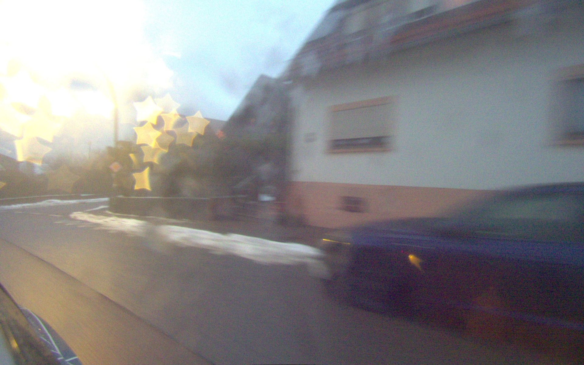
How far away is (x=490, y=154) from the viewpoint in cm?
636

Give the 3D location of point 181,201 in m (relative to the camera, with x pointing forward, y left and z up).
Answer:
(12.43, 4.36, -0.81)

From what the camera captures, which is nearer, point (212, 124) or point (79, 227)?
point (79, 227)

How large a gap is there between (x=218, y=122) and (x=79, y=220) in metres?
32.3

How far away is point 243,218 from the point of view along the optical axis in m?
11.0

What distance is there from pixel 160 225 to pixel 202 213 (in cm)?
153

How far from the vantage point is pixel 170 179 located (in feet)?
45.7

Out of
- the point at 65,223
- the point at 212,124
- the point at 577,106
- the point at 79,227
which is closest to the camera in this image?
the point at 577,106

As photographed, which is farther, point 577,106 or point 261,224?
point 261,224

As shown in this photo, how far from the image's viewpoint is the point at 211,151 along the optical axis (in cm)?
1256

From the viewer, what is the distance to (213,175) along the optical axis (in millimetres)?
13312

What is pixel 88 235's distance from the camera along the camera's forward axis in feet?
32.4

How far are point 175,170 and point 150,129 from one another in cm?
2644

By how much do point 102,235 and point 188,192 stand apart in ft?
16.2

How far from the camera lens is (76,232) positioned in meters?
10.8

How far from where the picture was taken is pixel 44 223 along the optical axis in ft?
46.5

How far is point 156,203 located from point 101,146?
453 centimetres

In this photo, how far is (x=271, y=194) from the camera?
13615mm

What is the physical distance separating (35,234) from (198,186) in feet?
19.5

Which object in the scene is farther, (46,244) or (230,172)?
(230,172)

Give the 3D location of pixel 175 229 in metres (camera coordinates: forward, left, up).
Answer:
(9.30, 3.42, -1.44)

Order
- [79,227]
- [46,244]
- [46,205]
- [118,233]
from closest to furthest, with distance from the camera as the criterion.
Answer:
[46,244] < [118,233] < [79,227] < [46,205]

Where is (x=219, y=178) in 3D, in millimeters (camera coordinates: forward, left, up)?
(13446, 3026, 134)
